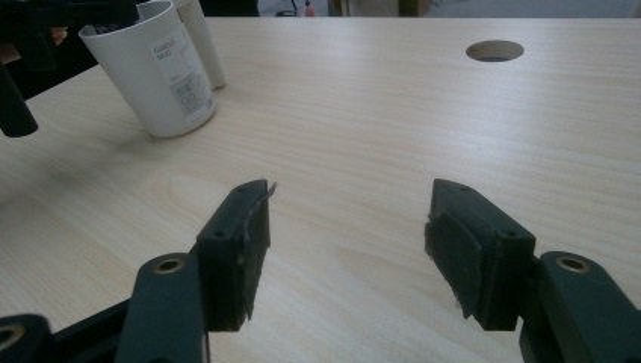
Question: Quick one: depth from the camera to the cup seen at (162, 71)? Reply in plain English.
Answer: The camera is 263 mm from the cup seen at (162, 71).

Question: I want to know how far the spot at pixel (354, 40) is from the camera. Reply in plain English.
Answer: 397 mm.

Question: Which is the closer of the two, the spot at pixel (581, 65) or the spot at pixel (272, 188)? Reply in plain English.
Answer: The spot at pixel (272, 188), I think.

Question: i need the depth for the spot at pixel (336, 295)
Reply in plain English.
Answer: I'd say 164 mm.

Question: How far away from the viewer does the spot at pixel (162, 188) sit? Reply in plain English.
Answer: Depth: 252 mm.

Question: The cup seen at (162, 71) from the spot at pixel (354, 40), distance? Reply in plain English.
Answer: 231 mm

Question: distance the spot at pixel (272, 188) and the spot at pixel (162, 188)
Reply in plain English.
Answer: The distance is about 92 mm.

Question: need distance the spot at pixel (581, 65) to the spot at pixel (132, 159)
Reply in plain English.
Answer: Best guess: 391 mm.

